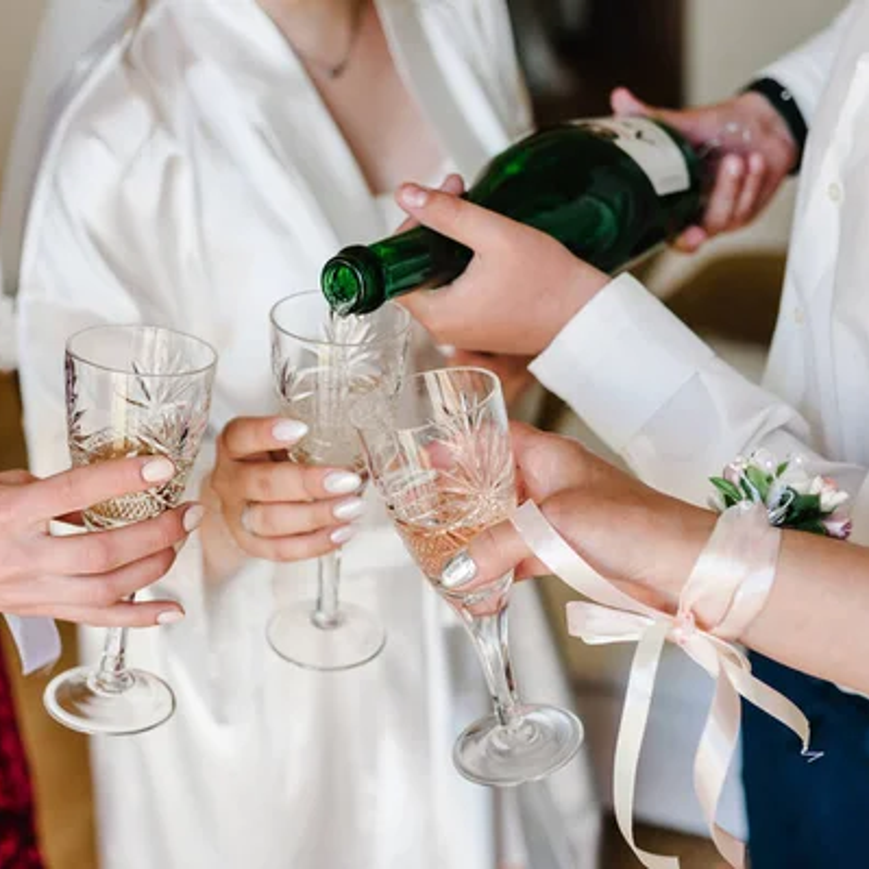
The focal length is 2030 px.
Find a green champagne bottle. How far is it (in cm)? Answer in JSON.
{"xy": [547, 197], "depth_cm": 114.9}
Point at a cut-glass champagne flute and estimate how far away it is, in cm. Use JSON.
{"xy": [436, 521], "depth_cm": 90.4}
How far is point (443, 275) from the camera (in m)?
1.047
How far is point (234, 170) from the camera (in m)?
1.211
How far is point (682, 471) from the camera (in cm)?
105.4
